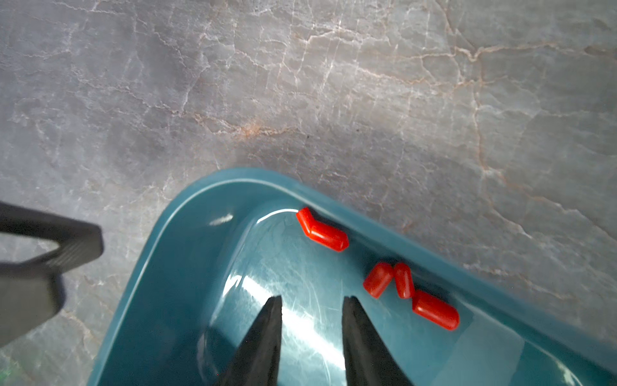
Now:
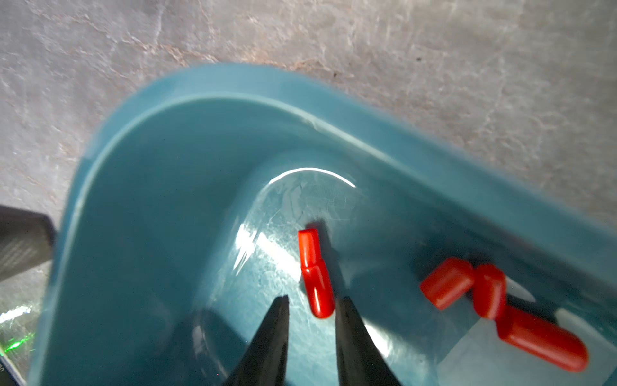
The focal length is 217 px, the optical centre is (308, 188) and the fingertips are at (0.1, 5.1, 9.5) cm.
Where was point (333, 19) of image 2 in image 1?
[306, 104]
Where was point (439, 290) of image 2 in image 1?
[374, 285]
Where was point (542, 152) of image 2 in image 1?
[428, 185]
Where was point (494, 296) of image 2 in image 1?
[406, 282]
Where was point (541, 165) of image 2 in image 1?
[429, 192]
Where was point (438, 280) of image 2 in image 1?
[372, 279]
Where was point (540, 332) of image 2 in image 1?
[433, 305]
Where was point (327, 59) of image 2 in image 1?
[303, 127]
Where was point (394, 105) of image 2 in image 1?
[345, 156]
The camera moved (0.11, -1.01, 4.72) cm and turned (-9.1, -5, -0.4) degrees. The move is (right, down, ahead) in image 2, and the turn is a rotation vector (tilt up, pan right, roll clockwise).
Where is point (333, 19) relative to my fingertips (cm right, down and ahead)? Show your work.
In image 1: (306, 104)
Lens distortion: small
Corrected for the turn = (306, 104) rotated by (9.1, 5, 0.4) degrees = (326, 61)
Shift in y = 61 − 19 = 42 px
Pixels from centre = 61 − 188 = -127 px
Depth = (focal length × move down − pixels from centre × move ahead) / shift = (217 × (-1.01) − (-127) × 4.72) / 42 = (-219.17 − (-599.44)) / 42 = 380.27 / 42 = 9.1 cm
Right of the camera ≈ 1.0 cm
Down from the camera ≈ -6.6 cm
From the fingertips = (right, down, depth) − fingertips = (1.0, -6.6, 9.1) − (0.1, 5.1, 9.5) = (0.9, -11.7, -0.4) cm
Is that point where the fingertips would close? no
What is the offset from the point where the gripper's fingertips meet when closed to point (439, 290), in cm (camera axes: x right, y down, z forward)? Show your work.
In image 1: (374, 285)
Lens distortion: small
Corrected for the turn = (374, 285) rotated by (9.1, 5, 0.4) degrees = (390, 249)
Shift in x = 390 − 439 = -49 px
Pixels from centre = 390 − 308 = 82 px
Depth = (focal length × move right − pixels from centre × move ahead) / shift = (217 × 0.11 − 82 × 4.72) / (-49) = (23.87 − 387.04) / (-49) = -363.17 / (-49) = 7.4 cm
Right of the camera ≈ 4.5 cm
Down from the camera ≈ 3.2 cm
From the fingertips = (right, down, depth) − fingertips = (4.5, 3.2, 7.4) − (0.1, 5.1, 9.5) = (4.4, -1.9, -2.1) cm
Is that point where the fingertips would close? no
